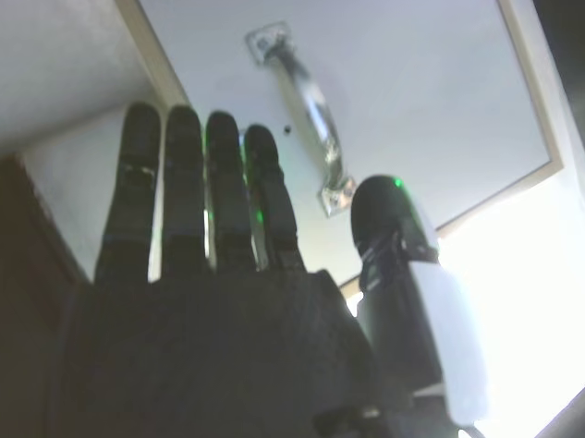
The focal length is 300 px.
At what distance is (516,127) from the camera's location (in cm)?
25.7

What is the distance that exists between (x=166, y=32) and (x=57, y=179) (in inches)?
9.72

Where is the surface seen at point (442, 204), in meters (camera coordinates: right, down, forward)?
(0.127, -0.012, 0.249)

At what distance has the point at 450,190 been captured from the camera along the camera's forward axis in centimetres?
25.0

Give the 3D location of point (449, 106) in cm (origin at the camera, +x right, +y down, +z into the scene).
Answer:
(13.2, -9.5, 24.7)

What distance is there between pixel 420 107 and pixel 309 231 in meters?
0.138

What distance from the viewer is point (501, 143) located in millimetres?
255

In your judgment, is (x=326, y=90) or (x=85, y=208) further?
(x=85, y=208)

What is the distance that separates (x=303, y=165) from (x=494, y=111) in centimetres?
18.0

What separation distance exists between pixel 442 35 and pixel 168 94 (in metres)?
0.225

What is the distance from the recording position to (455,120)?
248 mm

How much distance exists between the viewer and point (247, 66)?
0.216 meters

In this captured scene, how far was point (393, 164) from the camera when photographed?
0.786ft

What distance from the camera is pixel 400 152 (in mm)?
241

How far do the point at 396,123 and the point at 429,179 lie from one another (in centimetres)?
5.4

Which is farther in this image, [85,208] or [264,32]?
[85,208]

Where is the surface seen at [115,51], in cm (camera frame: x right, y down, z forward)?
(-16.4, -15.6, 27.2)

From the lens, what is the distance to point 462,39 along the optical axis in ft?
0.814

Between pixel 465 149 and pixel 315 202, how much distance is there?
14.1 centimetres

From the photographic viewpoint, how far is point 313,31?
22.4cm
